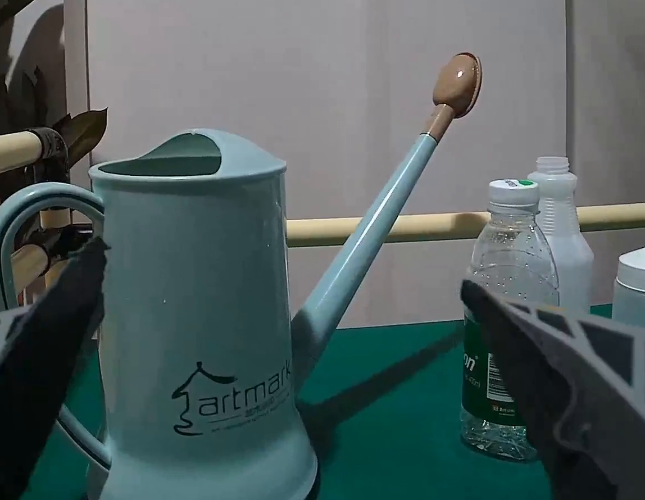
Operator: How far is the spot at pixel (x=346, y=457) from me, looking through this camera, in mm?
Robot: It's 389mm away.
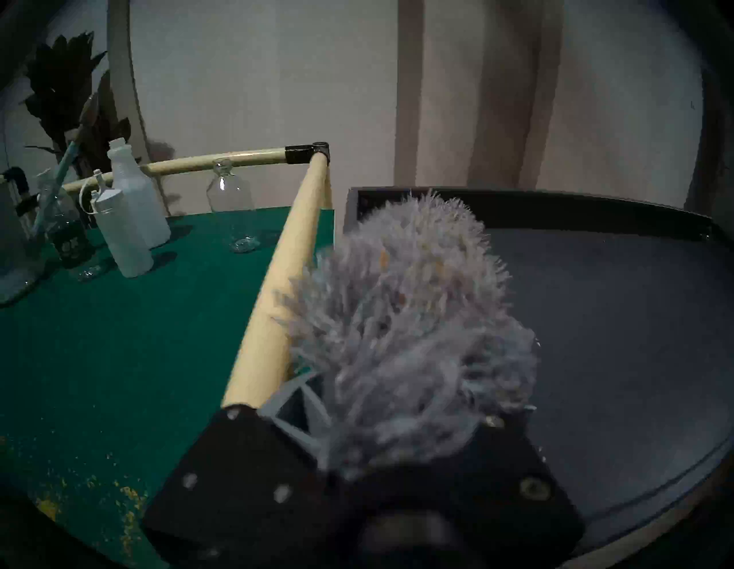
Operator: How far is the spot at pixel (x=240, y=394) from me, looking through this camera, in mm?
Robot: It's 101mm away.
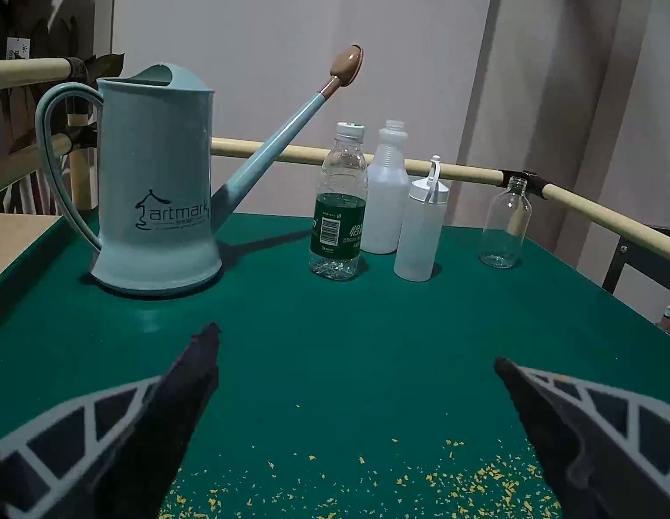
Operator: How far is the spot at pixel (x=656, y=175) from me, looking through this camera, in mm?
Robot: It's 1851mm away.
